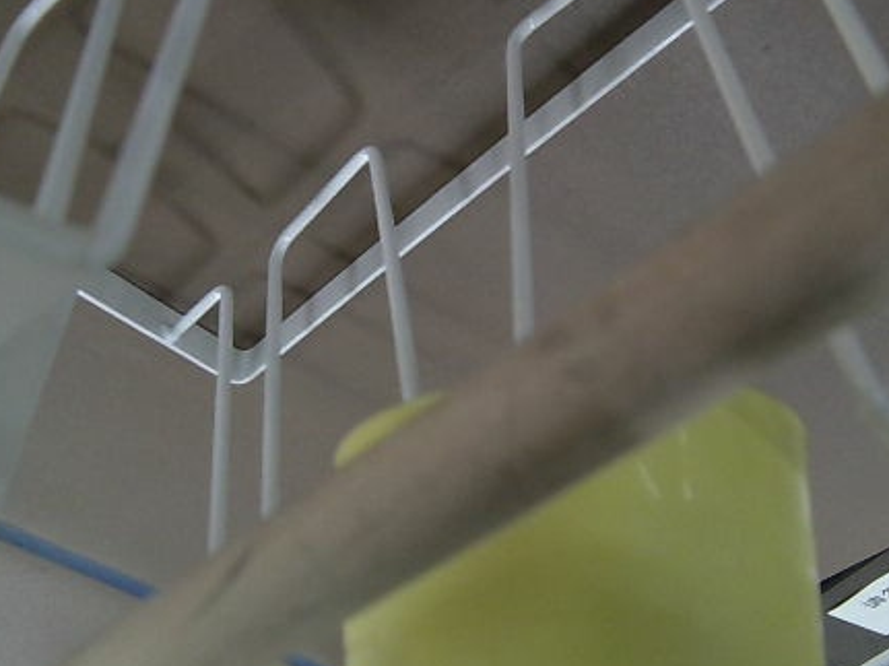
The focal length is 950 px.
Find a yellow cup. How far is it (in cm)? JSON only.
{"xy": [609, 664], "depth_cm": 8.9}
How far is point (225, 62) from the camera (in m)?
0.24
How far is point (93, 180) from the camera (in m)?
0.26
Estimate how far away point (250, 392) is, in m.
0.31
